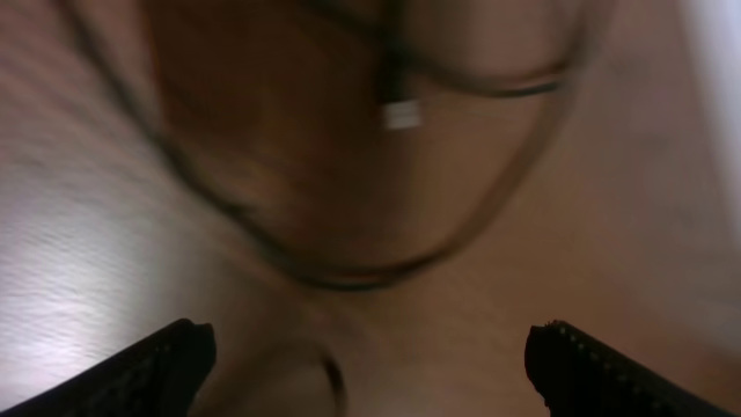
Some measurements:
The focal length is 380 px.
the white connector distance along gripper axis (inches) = 5.5
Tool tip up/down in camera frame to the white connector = up
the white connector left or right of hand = right
